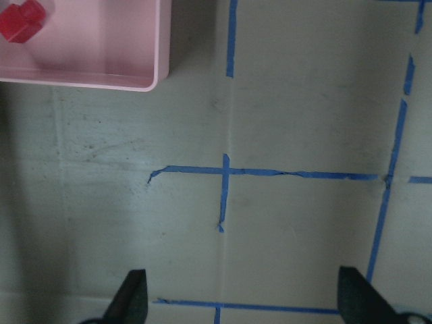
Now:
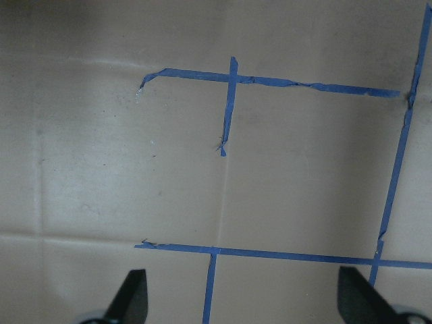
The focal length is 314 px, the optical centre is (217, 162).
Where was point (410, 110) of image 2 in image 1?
[387, 189]
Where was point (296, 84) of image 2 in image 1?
[282, 173]
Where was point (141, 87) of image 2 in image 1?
[149, 181]
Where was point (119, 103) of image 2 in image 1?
[131, 194]
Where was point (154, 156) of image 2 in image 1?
[163, 234]
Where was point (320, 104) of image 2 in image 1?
[305, 189]
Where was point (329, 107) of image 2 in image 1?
[312, 190]
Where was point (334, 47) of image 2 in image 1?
[314, 141]
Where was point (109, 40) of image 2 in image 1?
[119, 146]
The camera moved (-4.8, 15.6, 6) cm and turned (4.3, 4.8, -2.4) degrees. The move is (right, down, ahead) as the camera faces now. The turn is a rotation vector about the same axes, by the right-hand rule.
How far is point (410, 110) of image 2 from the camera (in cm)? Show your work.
Match in image 1: (387, 189)
Lens distortion: small
Corrected for the turn = (387, 189) rotated by (-4.3, -4.8, 2.4) degrees = (354, 218)
Shift in y = 218 - 110 = 108 px
Pixels from centre = 218 - 162 = 56 px
Depth = (focal length * move down - pixels from centre * move ahead) / shift = (314 * 15.6 - 56 * 6) / 108 = (4898.4 - 336) / 108 = 4562.4 / 108 = 42.2 cm
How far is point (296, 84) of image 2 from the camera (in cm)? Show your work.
Match in image 1: (282, 173)
Lens distortion: small
Corrected for the turn = (282, 173) rotated by (-4.3, -4.8, 2.4) degrees = (254, 199)
Shift in y = 199 - 84 = 115 px
Pixels from centre = 199 - 162 = 37 px
Depth = (focal length * move down - pixels from centre * move ahead) / shift = (314 * 15.6 - 37 * 6) / 115 = (4898.4 - 222) / 115 = 4676.4 / 115 = 40.7 cm
